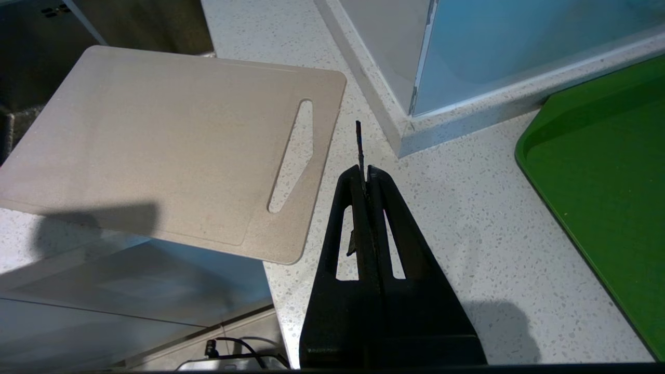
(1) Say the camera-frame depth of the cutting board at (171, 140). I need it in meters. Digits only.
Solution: 0.39
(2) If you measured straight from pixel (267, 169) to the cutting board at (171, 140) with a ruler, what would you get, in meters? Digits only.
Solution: 0.13
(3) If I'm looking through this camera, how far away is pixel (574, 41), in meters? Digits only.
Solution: 0.31
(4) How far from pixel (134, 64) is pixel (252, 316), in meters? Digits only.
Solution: 0.97
